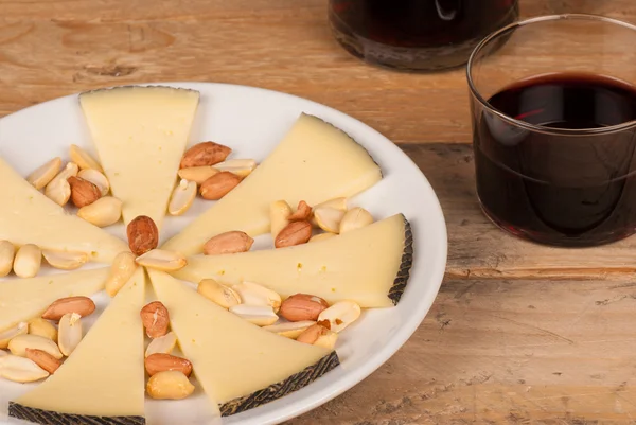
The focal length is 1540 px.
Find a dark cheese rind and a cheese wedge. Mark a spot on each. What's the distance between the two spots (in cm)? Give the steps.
Dark cheese rind: pixel (282, 386), depth ≈ 50.5 cm
Cheese wedge: pixel (324, 265), depth ≈ 56.0 cm
Difference in the image plane ≈ 4.0 cm
Depth difference = 56.0 − 50.5 = 5.5 cm
Straight-line distance = √(difference in the image plane² + depth difference²) = √(4.0² + 5.5²) = 6.8 cm
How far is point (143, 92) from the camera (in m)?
0.639
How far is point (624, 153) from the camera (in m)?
0.572
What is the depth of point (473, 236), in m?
0.618
